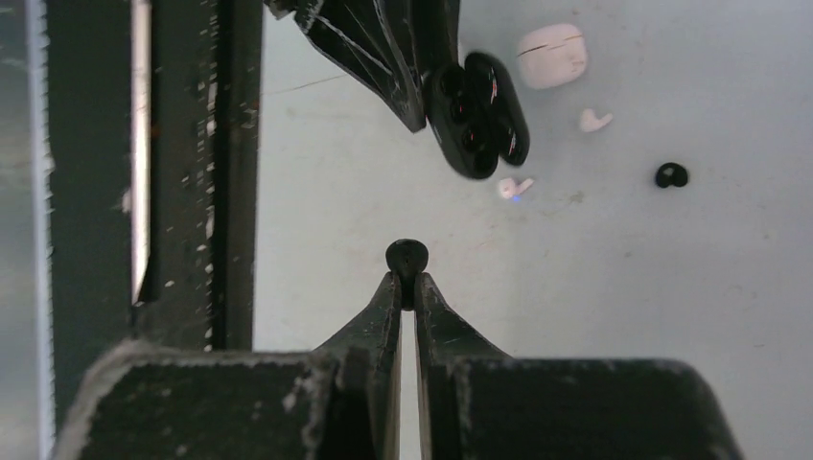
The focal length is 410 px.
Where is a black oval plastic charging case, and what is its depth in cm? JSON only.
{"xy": [476, 112], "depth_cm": 21.9}
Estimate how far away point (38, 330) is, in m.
0.319
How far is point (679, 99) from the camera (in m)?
0.354
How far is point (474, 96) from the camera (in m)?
0.217
